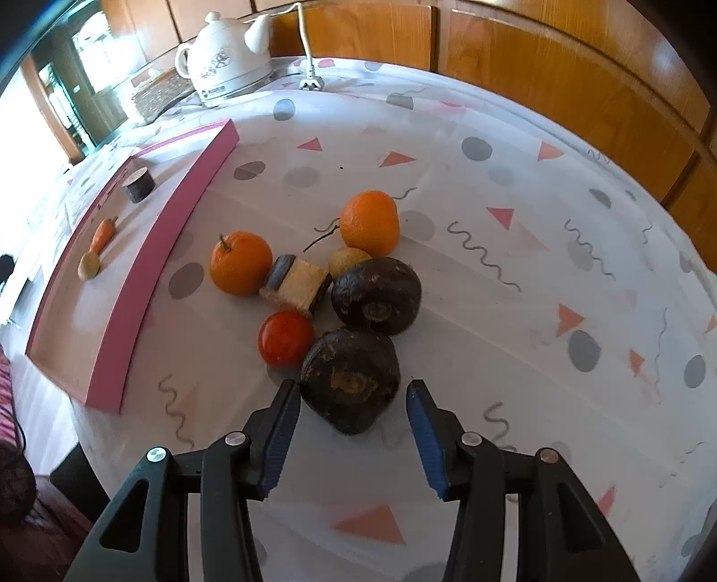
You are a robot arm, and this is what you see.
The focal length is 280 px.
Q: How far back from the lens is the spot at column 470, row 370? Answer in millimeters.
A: 141
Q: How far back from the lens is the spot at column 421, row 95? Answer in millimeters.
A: 263
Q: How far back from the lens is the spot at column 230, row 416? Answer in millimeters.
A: 134
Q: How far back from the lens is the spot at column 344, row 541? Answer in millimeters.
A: 103
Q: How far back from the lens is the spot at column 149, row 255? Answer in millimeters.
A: 156
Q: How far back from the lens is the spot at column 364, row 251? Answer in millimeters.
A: 154
